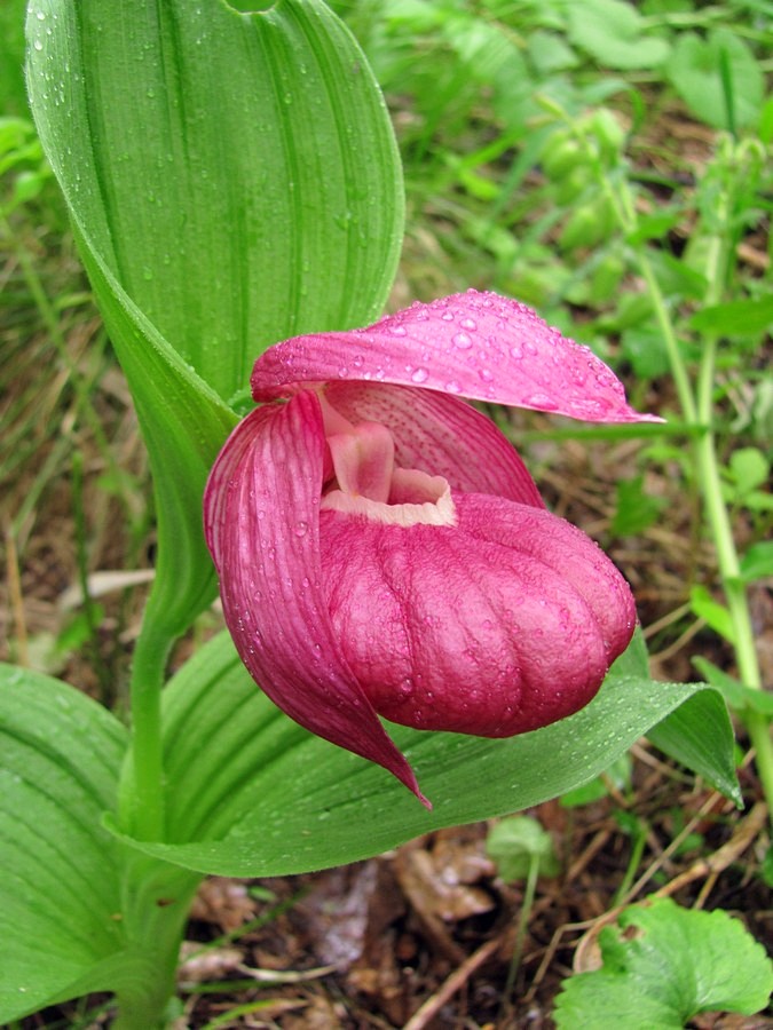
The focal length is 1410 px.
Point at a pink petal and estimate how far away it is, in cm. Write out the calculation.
Position in the image: (286, 578)
Opposite edges: (245, 420), (427, 805)
Apparent span = sqrt((427 - 245)**2 + (805 - 420)**2) = 426 px
True span ~ 6.3 cm
Depth = focal length * true span / apparent span = 1410 * 6.3 / 426 = 20.9 cm
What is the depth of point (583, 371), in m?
0.203
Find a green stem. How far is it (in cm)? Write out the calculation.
Position in the image: (147, 735)
Opposite edges: (140, 838), (151, 597)
Apparent span = sqrt((151 - 140)**2 + (838 - 597)**2) = 241 px
True span ~ 4.4 cm
Depth = focal length * true span / apparent span = 1410 * 4.4 / 241 = 25.7 cm
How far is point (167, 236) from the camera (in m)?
0.236
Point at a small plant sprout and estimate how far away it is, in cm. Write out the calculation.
Position in the image: (520, 864)
Opposite edges: (506, 1006), (525, 816)
Apparent span = sqrt((525 - 506)**2 + (1006 - 816)**2) = 191 px
True span ~ 4.2 cm
Depth = focal length * true span / apparent span = 1410 * 4.2 / 191 = 31.0 cm
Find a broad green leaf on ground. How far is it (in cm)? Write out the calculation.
Position in the image: (347, 794)
Opposite edges: (168, 790), (727, 735)
Apparent span = sqrt((727 - 168)**2 + (790 - 735)**2) = 562 px
True span ~ 9.6 cm
Depth = focal length * true span / apparent span = 1410 * 9.6 / 562 = 24.1 cm
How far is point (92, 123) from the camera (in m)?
0.228
